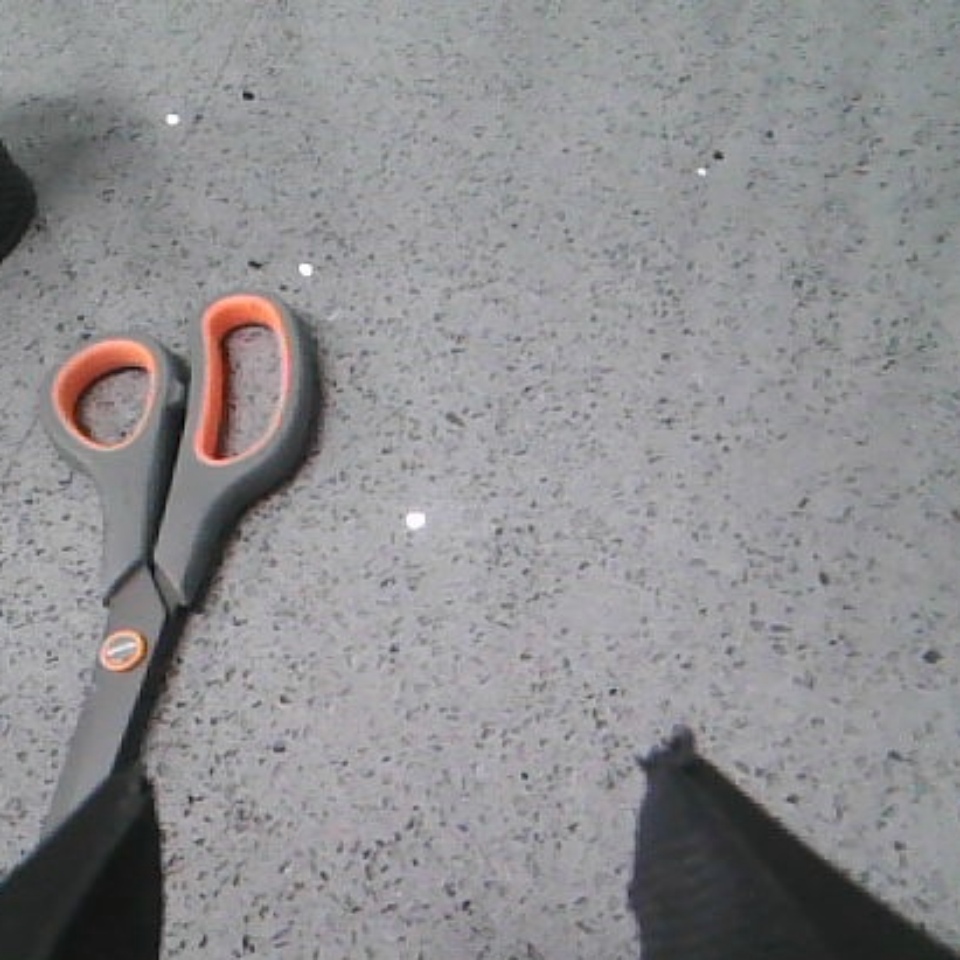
Operator: Relative to the hand, does the scissors at (174,496) fall on the left or right?
Robot: Left.
Operator: Please report the distance between the lens and the scissors at (174,496). [cm]
Robot: 29.4 cm.
